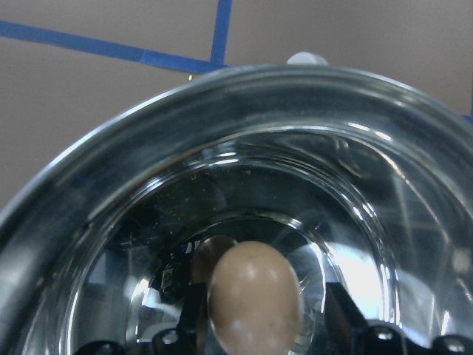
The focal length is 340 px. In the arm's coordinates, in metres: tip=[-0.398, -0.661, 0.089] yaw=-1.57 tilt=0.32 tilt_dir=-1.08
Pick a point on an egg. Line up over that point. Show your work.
Egg: pixel (255, 303)
Where the gripper would land: (264, 301)
Gap right in the picture ≈ -0.005 m
Gap up in the picture ≈ -0.001 m
Picture right, in the arm's axes = (cos(yaw), sin(yaw)) = (cos(-1.57), sin(-1.57)) = (0.001, -1.000)
Picture up, in the arm's axes = (-sin(yaw), cos(yaw)) = (1.000, 0.001)
Move = gap right × picture right + gap up × picture up = -0.005 × (0.001, -1.000) + (-0.001) × (1.000, 0.001) = (-0.001, 0.005) m
Goal = tip + move = (-0.398, -0.661) + (-0.001, 0.005) = (-0.399, -0.656) m
Distance to move = √((-0.001)² + 0.005²) = 0.005 m
Already lined up (within 0.02 m)? 0.005 < 0.02, so yes
